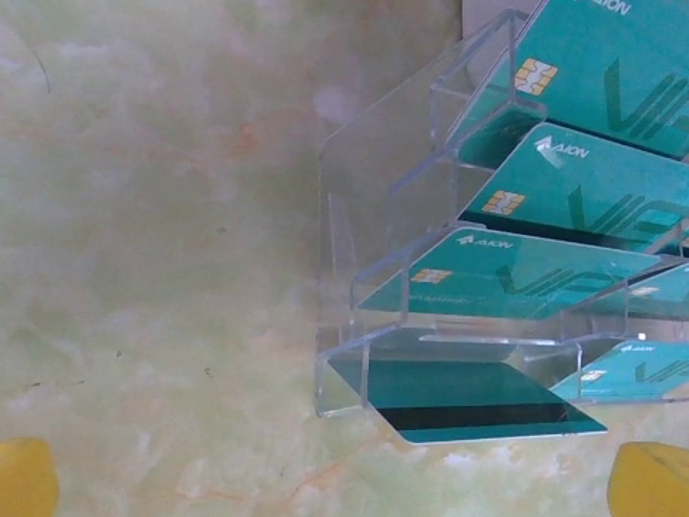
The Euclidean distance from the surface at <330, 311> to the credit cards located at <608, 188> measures 100 millimetres.
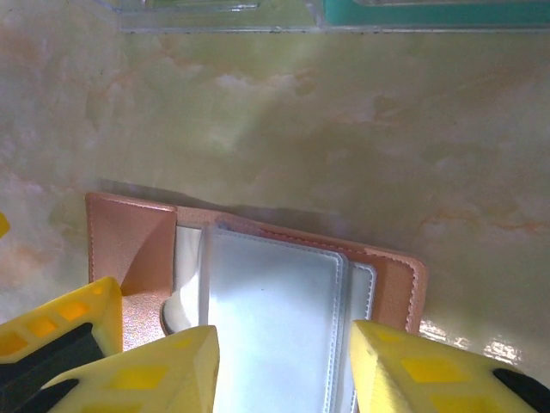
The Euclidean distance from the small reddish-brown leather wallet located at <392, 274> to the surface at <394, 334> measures 35 millimetres.
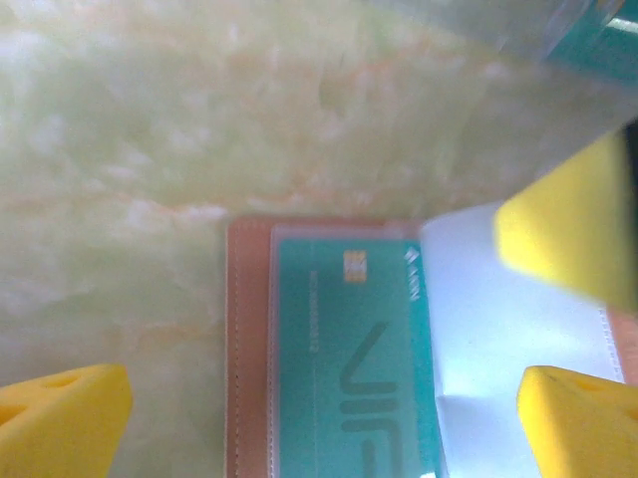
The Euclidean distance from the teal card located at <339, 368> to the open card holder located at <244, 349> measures 34 millimetres.
